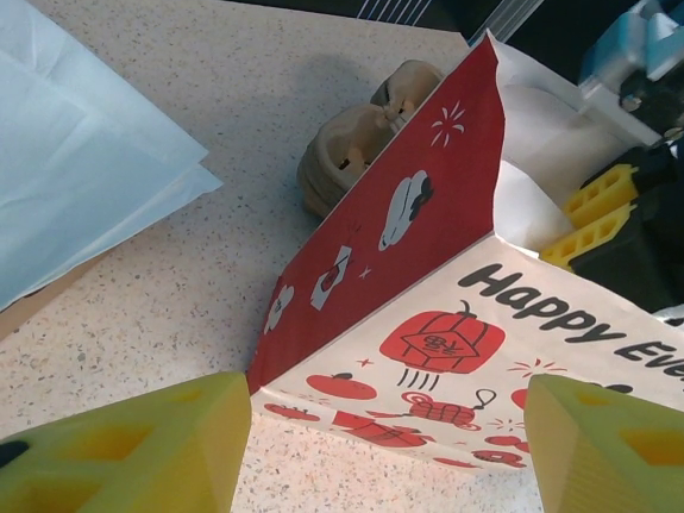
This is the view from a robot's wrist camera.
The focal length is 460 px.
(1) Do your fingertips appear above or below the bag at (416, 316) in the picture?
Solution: below
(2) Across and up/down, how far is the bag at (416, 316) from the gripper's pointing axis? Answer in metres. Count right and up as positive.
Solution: (0.011, -0.037)
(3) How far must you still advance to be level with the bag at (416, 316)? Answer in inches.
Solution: 2.9
